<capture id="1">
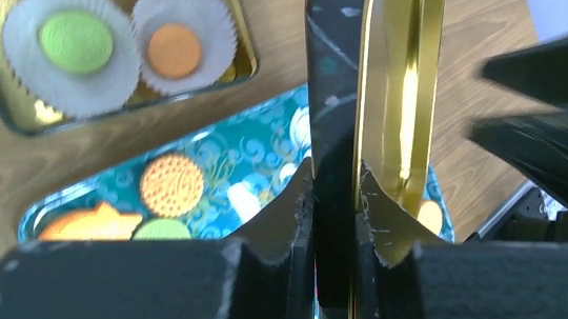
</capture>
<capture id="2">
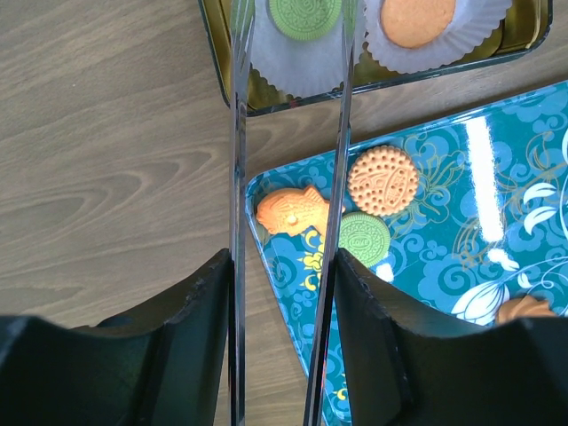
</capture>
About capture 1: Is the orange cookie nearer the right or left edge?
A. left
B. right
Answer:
A
